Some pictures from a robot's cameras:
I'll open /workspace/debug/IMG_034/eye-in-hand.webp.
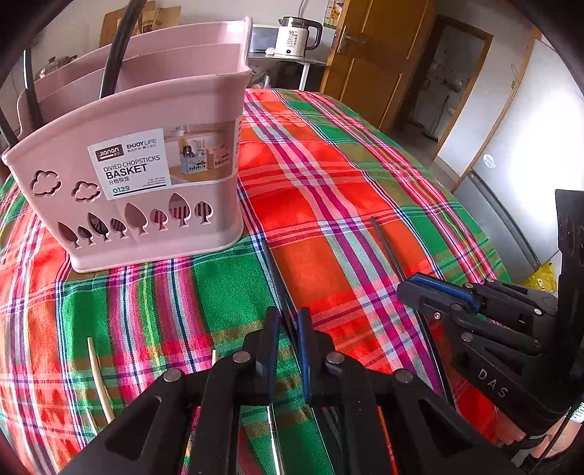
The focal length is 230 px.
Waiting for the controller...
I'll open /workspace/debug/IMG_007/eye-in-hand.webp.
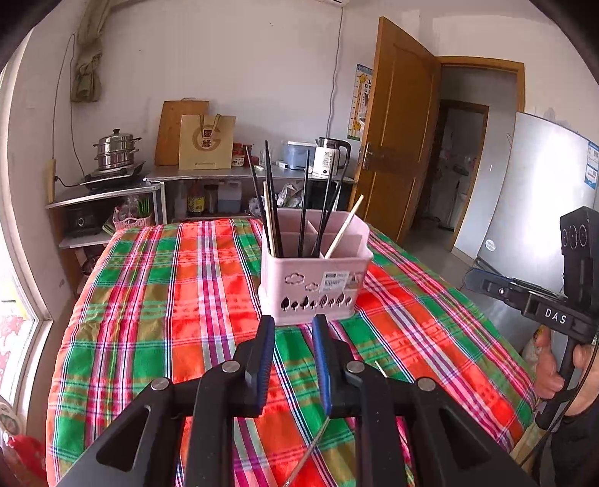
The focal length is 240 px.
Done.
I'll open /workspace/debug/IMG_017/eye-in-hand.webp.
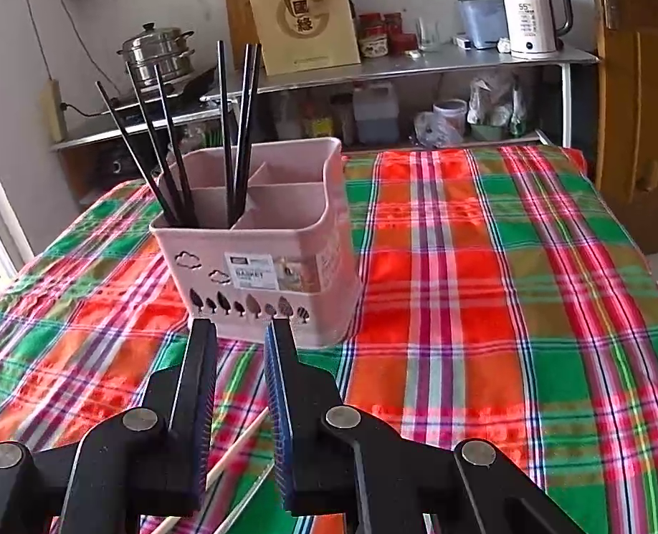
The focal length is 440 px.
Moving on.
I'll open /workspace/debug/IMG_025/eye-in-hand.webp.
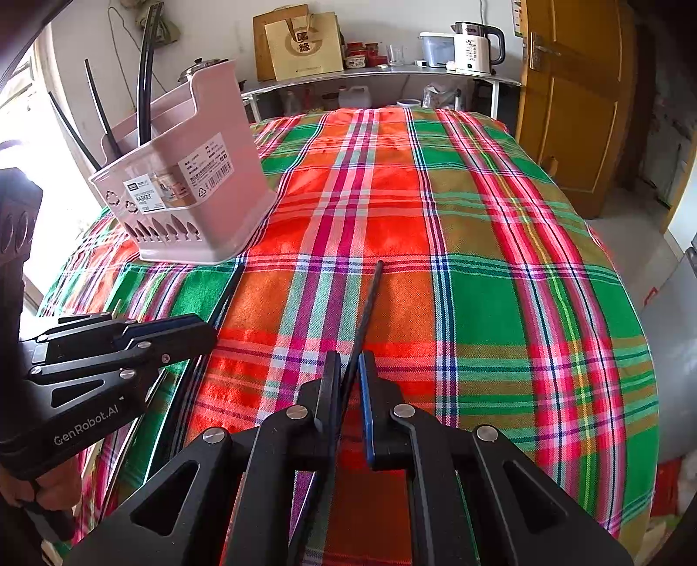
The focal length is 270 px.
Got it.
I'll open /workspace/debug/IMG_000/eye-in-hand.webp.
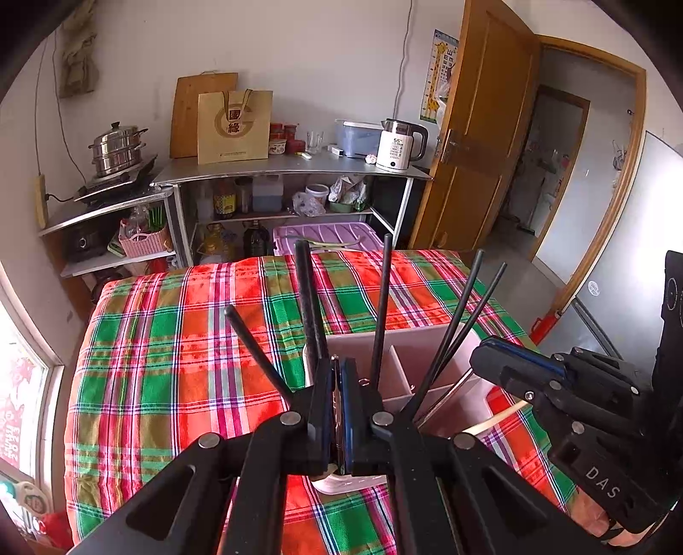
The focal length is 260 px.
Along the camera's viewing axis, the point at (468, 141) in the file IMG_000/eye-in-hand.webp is 103.5 centimetres out.
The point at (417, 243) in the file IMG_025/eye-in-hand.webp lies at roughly 16.8 centimetres from the camera.
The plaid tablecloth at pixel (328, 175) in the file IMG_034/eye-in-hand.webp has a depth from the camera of 21.1 centimetres.
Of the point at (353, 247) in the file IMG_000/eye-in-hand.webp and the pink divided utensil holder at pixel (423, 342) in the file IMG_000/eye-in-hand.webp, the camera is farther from the point at (353, 247) in the file IMG_000/eye-in-hand.webp.
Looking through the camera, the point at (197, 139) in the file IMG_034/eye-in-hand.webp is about 8.2 centimetres away.
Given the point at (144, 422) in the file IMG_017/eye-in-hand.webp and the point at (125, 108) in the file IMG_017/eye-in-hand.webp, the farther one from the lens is the point at (125, 108) in the file IMG_017/eye-in-hand.webp.
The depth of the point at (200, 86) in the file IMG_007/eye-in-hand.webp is 117.6 centimetres.
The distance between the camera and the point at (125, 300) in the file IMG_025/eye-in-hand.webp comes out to 18.5 centimetres.
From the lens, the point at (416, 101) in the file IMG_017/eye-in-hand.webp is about 153.8 centimetres away.
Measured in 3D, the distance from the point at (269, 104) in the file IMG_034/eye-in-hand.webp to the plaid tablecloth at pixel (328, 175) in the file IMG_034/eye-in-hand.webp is 21.6 centimetres.
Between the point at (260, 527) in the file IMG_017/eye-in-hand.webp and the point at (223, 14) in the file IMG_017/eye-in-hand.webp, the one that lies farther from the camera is the point at (223, 14) in the file IMG_017/eye-in-hand.webp.
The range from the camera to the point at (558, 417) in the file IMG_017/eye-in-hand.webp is 25.4 centimetres.
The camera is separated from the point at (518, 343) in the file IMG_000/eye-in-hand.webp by 38.9 centimetres.
